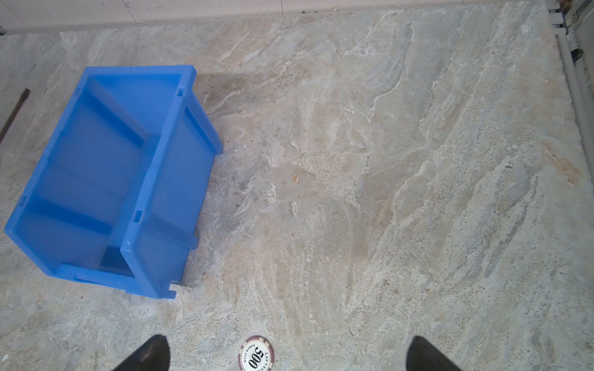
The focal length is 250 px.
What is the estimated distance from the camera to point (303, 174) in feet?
1.120

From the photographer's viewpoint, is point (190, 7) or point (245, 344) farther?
point (190, 7)

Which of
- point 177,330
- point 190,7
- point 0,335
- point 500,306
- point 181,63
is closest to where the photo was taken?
point 500,306

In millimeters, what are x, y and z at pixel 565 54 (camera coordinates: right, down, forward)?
(375, -169, 368)

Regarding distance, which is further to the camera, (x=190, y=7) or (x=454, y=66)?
(x=190, y=7)

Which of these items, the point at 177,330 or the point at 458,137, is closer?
the point at 177,330

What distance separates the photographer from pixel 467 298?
0.260 m

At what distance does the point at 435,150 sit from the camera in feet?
1.084

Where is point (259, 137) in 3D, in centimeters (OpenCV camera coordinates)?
(-5.8, -6.7, 37.5)

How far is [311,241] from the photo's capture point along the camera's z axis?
30.4 cm

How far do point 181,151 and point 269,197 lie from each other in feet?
0.400

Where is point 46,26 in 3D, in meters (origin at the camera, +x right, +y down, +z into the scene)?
(-0.604, -0.356, 0.589)

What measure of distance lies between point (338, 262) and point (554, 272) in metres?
0.220

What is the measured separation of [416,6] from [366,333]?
0.482 meters

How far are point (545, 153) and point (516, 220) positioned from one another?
0.094 metres

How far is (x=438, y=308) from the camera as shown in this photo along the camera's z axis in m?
0.260

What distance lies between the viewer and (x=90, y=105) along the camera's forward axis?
0.314 meters

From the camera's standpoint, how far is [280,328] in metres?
0.270

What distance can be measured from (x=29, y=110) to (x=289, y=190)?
0.565m

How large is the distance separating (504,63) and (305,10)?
33.0 cm

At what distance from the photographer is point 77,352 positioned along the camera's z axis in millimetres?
284

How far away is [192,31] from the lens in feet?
1.629

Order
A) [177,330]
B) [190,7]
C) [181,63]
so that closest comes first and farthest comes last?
[177,330] < [181,63] < [190,7]
